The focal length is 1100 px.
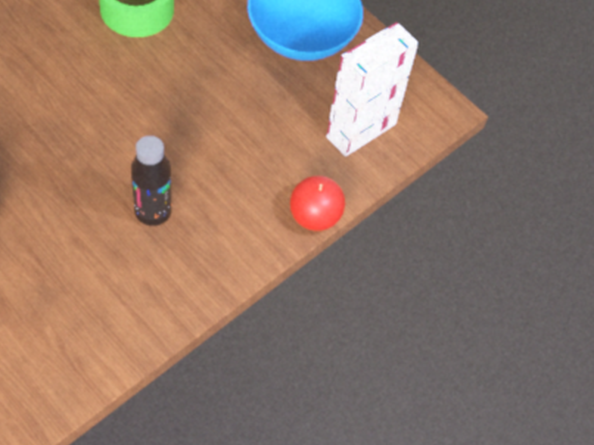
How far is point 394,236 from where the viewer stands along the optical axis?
7.864 ft

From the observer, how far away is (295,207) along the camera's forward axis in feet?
4.345

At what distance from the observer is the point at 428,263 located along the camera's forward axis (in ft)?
7.776

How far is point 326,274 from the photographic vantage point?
233.5 cm

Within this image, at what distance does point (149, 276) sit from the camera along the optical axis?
1310 mm

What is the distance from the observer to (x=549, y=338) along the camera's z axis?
2302mm

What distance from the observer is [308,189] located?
1.319 meters

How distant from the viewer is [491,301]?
2335mm
